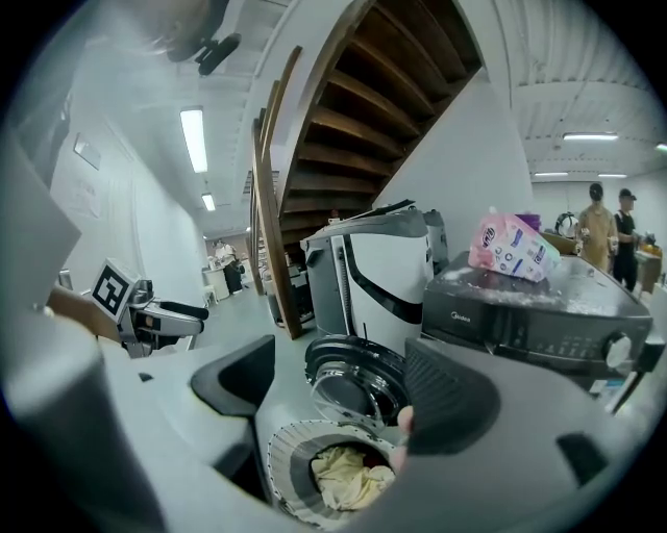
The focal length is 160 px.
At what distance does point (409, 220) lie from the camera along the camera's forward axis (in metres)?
0.631

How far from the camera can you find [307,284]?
1929mm

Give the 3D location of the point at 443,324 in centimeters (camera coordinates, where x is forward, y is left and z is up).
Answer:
(33.6, -25.8, -15.6)

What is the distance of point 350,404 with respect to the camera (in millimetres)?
397

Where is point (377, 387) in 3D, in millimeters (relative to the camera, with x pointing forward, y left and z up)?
(377, -109, -364)

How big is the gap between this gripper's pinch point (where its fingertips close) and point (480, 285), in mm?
413

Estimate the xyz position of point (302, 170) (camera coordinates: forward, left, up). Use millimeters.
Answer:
(1226, 321, 791)

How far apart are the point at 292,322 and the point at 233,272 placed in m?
2.957

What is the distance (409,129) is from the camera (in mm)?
1146

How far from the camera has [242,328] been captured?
1.931 m

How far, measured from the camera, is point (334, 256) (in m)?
0.741

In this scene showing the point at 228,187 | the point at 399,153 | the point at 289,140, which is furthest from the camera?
the point at 228,187

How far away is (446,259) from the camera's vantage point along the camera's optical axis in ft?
4.140

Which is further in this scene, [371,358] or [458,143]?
[458,143]

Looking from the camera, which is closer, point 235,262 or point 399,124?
point 399,124

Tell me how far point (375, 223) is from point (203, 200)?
11.662 ft

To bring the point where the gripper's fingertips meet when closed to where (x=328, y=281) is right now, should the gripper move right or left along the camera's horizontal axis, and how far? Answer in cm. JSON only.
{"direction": "left", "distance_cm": 5.0}

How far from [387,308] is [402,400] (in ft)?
1.142

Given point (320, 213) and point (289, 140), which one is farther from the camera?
point (320, 213)

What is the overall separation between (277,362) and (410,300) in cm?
134.6

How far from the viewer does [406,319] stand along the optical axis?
615mm

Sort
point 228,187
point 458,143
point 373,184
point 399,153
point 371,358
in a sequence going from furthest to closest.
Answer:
point 228,187
point 373,184
point 399,153
point 458,143
point 371,358

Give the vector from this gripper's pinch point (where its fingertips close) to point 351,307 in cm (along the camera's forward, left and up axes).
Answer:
(62.4, -6.3, -16.5)

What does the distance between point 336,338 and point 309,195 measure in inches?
56.50

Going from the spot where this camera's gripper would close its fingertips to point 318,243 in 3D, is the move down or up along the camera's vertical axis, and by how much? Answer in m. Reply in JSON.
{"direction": "up", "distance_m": 0.150}

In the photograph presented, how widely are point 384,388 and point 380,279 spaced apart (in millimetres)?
394

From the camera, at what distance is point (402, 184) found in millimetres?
1618
